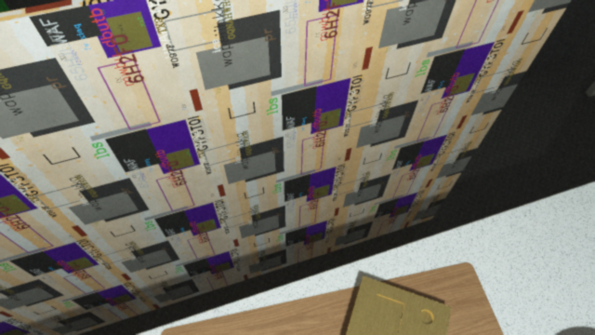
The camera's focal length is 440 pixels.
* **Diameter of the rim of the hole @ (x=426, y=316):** 24 mm
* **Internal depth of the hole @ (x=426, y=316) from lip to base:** 10 mm
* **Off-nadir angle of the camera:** 32°
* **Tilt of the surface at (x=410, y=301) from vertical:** 90°
